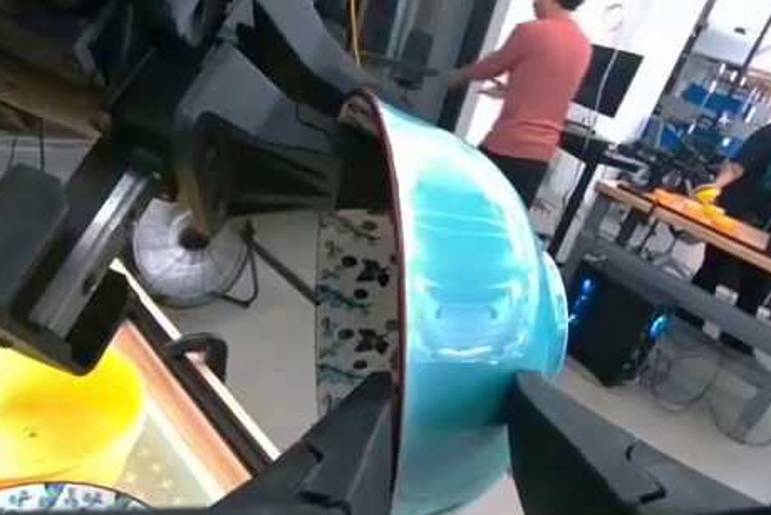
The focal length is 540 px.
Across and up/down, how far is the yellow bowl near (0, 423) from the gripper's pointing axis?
Left: 24.7 centimetres, down: 12.3 centimetres.
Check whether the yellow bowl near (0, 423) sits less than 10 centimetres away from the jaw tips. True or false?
False.
